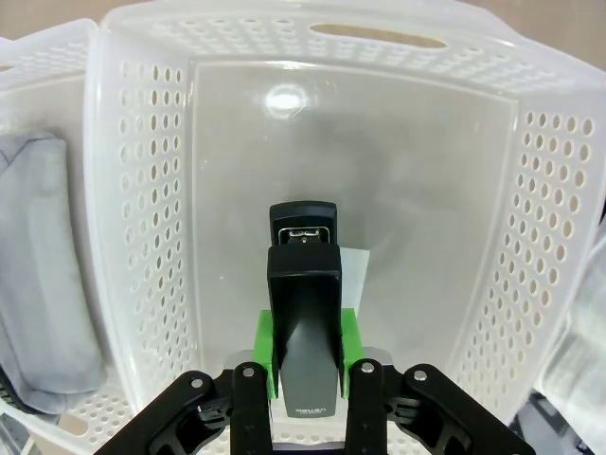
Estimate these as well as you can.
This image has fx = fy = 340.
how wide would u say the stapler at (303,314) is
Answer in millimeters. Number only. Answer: 25
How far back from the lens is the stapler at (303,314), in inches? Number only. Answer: 4.8
